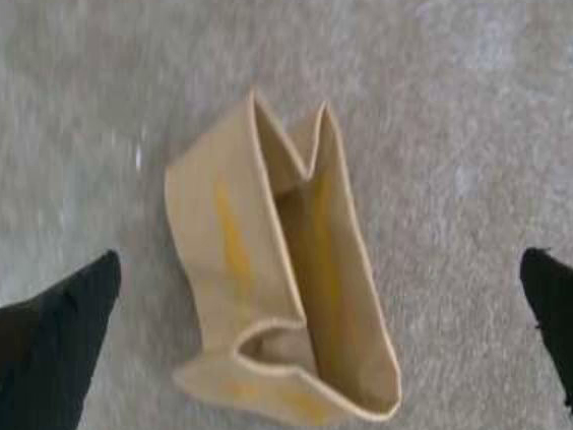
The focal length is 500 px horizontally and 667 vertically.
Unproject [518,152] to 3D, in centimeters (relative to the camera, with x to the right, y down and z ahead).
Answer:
(17.6, -3.5, 38.1)

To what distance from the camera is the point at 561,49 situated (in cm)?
41.4

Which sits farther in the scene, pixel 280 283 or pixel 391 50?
pixel 391 50

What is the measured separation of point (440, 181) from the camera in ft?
1.169

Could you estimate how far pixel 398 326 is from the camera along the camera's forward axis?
325 mm

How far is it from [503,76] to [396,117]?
0.328 feet

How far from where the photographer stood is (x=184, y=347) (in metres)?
0.284

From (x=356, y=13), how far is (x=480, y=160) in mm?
121

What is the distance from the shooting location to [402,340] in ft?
1.064

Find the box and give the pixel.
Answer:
(283, 275)

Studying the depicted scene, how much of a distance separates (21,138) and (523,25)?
0.369 metres

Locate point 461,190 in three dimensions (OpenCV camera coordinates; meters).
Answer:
(0.125, -0.013, 0.360)

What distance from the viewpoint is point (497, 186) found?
370 millimetres

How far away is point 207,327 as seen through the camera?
0.909ft

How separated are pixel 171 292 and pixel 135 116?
8.3cm

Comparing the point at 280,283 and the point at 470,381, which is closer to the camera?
the point at 280,283

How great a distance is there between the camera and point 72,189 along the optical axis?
0.930ft

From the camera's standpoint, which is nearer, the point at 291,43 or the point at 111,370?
the point at 111,370
